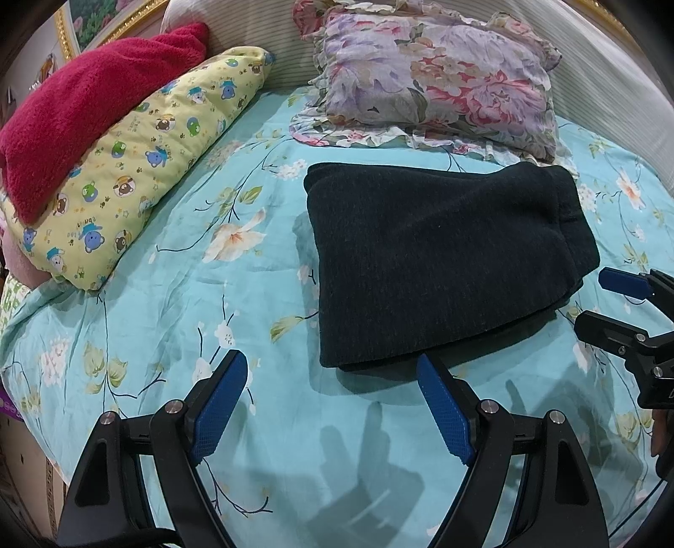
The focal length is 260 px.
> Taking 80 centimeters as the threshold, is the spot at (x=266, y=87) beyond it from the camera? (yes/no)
no
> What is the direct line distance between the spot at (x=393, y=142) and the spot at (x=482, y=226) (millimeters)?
205
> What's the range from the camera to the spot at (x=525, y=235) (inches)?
5.8
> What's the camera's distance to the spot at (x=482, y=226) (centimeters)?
15.5
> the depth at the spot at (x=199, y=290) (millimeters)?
219
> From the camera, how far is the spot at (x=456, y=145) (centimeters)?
28.9
